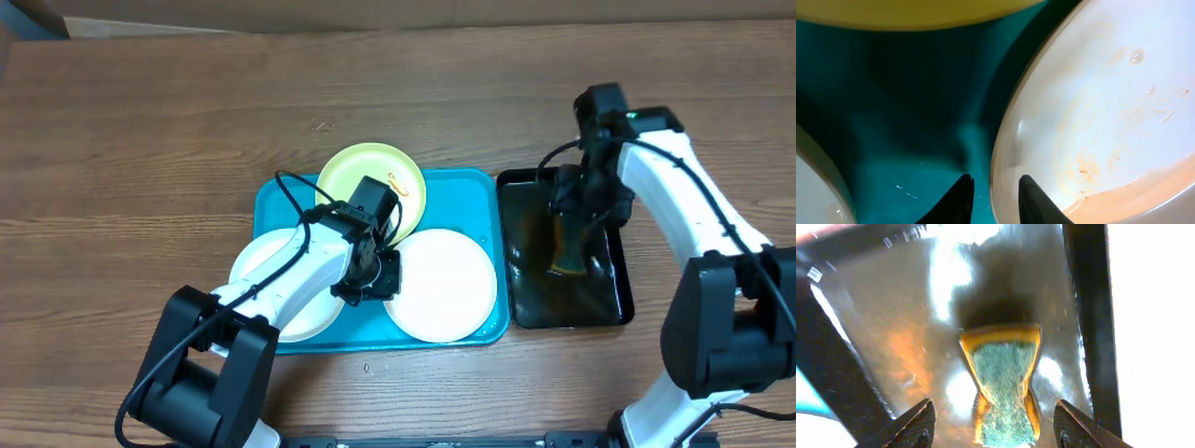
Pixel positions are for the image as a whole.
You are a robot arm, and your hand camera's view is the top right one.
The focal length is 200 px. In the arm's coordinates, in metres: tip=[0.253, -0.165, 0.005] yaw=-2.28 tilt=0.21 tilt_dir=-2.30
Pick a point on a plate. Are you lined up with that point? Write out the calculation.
Plate: at (1107, 93)
Going straight down, the gripper lands at: (991, 173)
Offset right in the picture: about 0.054 m
Offset up in the picture: about 0.040 m
Picture right, in the arm's axes = (cos(yaw), sin(yaw)) = (cos(-2.28), sin(-2.28)) = (-0.651, -0.759)
Picture up, in the arm's axes = (-sin(yaw), cos(yaw)) = (0.759, -0.651)
Move = offset right * picture right + offset up * picture up = 0.054 * (-0.651, -0.759) + 0.040 * (0.759, -0.651) = (-0.005, -0.067) m
New position = tip + move = (0.253, -0.165) + (-0.005, -0.067) = (0.248, -0.232) m
Length of the move = sqrt((-0.005)^2 + (-0.067)^2) = 0.067 m
Lined up (within 0.02 m)? 0.067 >= 0.02, so no
